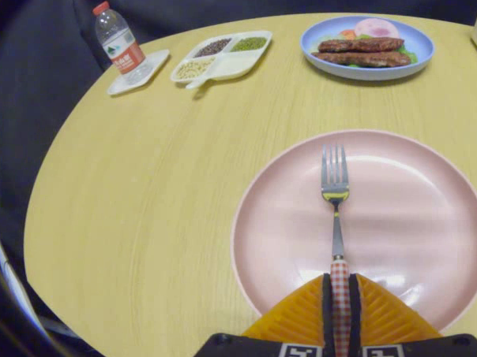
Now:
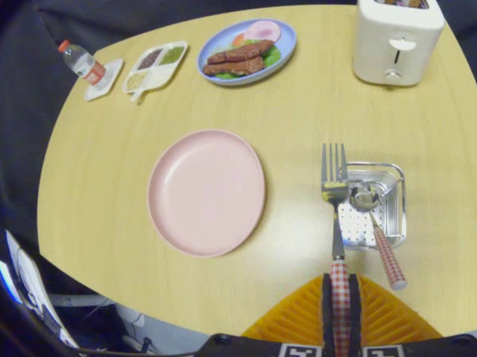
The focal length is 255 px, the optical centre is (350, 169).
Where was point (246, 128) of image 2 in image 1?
[410, 136]
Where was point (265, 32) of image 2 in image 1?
[381, 31]
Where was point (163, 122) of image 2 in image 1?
[245, 121]
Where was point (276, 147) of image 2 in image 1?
[464, 164]
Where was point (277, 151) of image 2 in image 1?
[468, 170]
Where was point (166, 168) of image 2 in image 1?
[269, 192]
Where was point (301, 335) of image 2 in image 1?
on the gripper
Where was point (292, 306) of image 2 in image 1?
on the gripper
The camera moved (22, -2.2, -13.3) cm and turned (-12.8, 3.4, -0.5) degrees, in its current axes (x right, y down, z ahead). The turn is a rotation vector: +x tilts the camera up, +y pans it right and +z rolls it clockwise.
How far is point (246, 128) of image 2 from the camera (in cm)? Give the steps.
Match in image 1: (410, 136)
Lens distortion: too large to triangulate
Estimated depth ≈ 38.9 cm
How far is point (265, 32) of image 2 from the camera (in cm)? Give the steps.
Match in image 1: (381, 31)
Lens distortion: too large to triangulate
Estimated depth ≈ 44.8 cm
